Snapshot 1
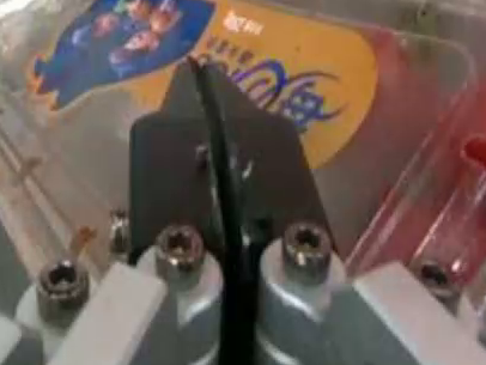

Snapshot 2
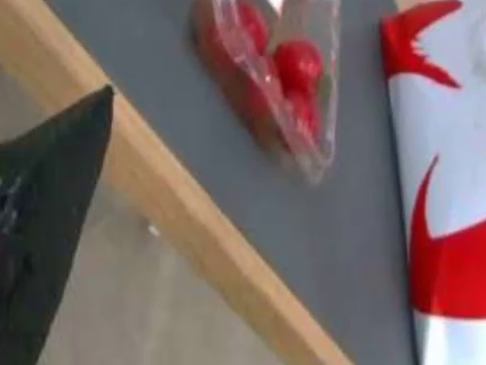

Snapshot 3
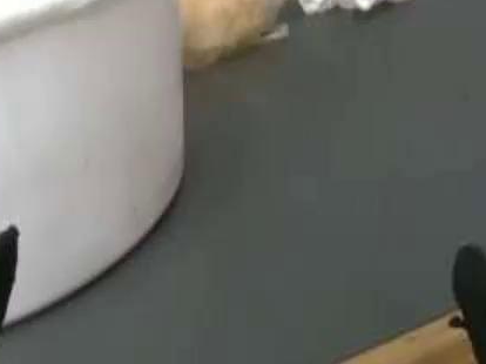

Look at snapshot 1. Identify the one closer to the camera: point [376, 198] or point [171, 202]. The nearer one is point [171, 202].
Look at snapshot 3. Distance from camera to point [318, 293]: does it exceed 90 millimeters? Yes
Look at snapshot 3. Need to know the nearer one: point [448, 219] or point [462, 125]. Point [448, 219] sits closer.
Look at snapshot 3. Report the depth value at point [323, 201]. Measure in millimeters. The depth is 255 millimeters.
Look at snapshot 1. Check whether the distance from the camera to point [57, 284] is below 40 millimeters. No
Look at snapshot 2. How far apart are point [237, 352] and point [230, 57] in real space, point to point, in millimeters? Straight line: 1390 millimeters.
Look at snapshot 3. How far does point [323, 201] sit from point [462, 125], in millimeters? About 80 millimeters, straight-line.
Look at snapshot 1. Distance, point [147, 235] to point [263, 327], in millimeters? About 21 millimeters.
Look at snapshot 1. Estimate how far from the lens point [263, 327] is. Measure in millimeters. It's about 95 millimeters away.
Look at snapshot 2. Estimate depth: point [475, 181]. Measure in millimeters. Point [475, 181] sits about 411 millimeters away.
